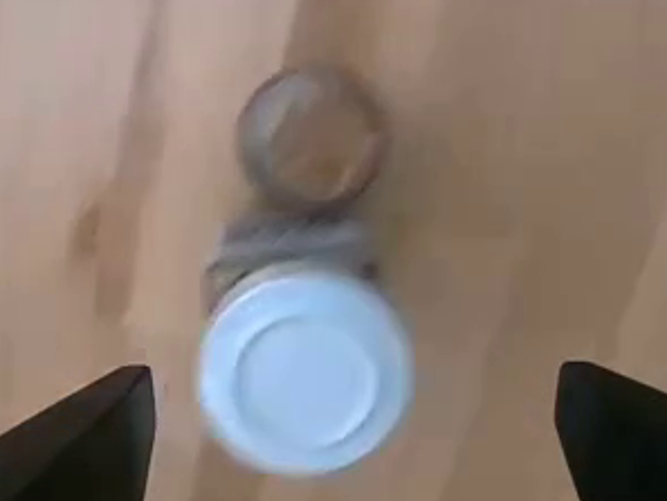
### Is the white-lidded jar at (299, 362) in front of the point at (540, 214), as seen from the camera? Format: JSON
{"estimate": true}

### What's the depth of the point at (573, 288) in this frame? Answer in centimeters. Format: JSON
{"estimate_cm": 26.7}

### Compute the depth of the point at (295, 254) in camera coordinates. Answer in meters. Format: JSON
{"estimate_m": 0.171}

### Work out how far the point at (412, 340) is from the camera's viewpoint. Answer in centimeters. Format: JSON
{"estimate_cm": 26.4}

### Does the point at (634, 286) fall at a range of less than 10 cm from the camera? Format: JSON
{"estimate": false}

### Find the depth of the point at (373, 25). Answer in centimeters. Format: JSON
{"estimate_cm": 24.0}

